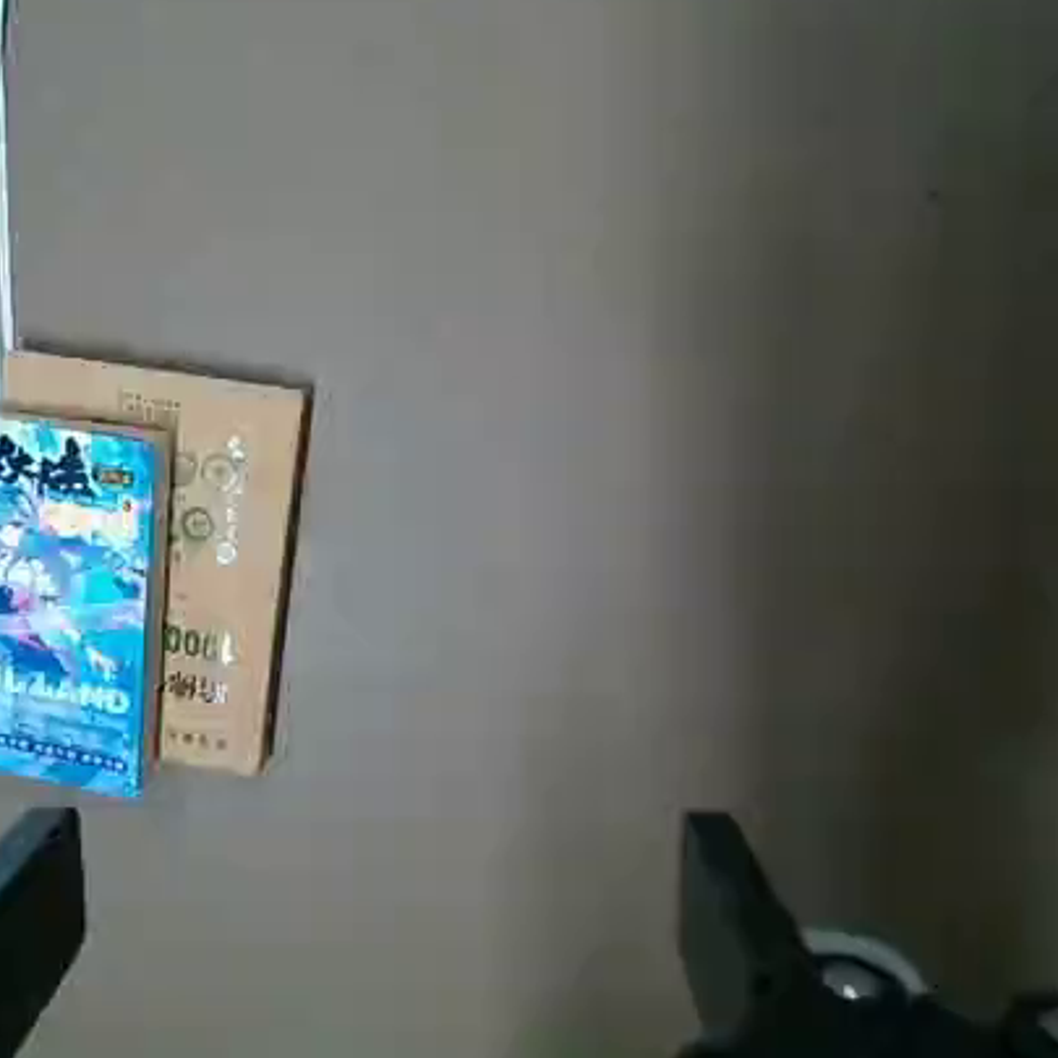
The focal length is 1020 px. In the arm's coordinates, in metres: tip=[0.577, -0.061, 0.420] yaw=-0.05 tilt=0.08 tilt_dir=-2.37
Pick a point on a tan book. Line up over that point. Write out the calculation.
Tan book: at (236, 429)
Spot straight below the gripper: (479, 450)
Gap right in the picture ≈ -0.134 m
Gap up in the picture ≈ 0.012 m
Picture right, in the arm's axes = (cos(yaw), sin(yaw)) = (cos(-0.05), sin(-0.05)) = (0.999, -0.050)
Picture up, in the arm's axes = (-sin(yaw), cos(yaw)) = (0.050, 0.999)
Move = gap right * picture right + gap up * picture up = -0.134 * (0.999, -0.050) + 0.012 * (0.050, 0.999) = (-0.133, 0.019) m
New position = tip + move = (0.577, -0.061) + (-0.133, 0.019) = (0.444, -0.042) m
Length of the move = sqrt((-0.133)^2 + 0.019^2) = 0.134 m
Already lined up (within 0.02 m)? 0.134 >= 0.02, so no
